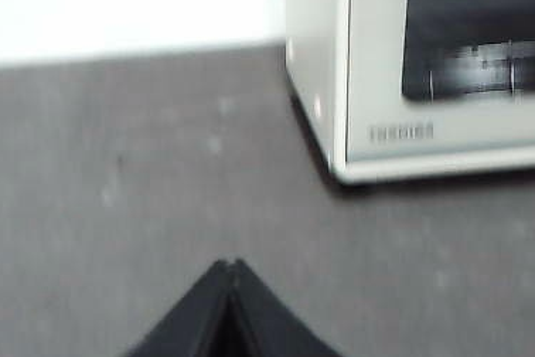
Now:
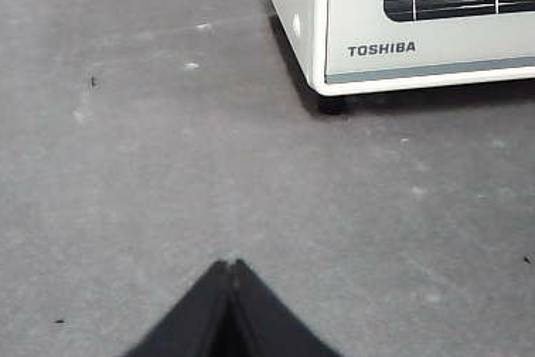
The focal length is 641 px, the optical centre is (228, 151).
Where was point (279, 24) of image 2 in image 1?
[300, 104]
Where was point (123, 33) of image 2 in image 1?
[149, 111]
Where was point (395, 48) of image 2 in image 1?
[414, 131]
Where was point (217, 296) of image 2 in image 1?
on the gripper
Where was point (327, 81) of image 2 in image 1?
[348, 162]
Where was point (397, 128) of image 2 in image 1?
[418, 210]
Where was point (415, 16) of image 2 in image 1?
[432, 100]
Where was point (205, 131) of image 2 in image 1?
[229, 211]
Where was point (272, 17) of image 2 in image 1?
[292, 96]
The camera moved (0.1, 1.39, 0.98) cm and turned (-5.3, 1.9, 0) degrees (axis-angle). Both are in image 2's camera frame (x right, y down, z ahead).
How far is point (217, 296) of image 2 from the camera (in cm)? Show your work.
In image 1: it moves with the camera, so can't triangulate
Estimated depth ≈ 11.1 cm
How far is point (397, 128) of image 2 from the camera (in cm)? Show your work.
In image 1: (418, 210)
Lens distortion: small
Without the rotation = (418, 210) rotated by (5.3, -1.9, 0) degrees = (394, 150)
Disparity in y = 150 - 128 = 22 px
Pixels from centre = 150 - 151 = -1 px
Depth = (focal length × move down - pixels from centre × move ahead) / disparity = (641 × 1.39 - (-1) × 0.98) / 22 = (890.99 - (-0.98)) / 22 = 891.97 / 22 = 40.5 cm
